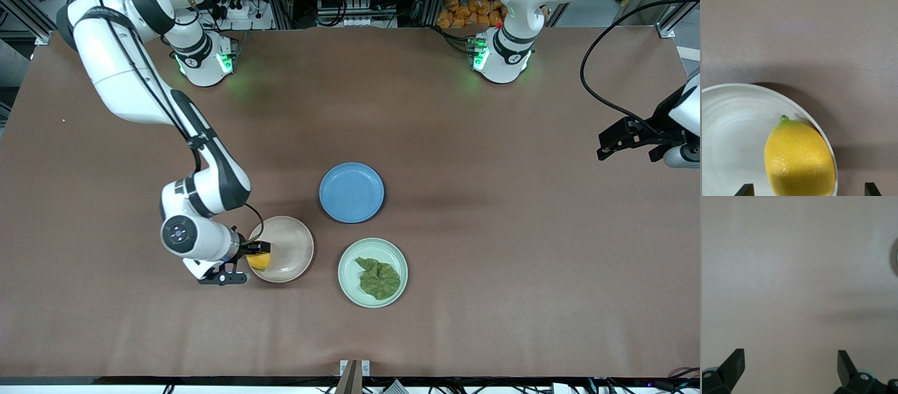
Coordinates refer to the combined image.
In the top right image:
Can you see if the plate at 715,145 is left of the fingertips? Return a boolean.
true

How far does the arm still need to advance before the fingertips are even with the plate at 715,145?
about 5.9 centimeters

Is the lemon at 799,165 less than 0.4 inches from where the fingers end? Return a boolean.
false

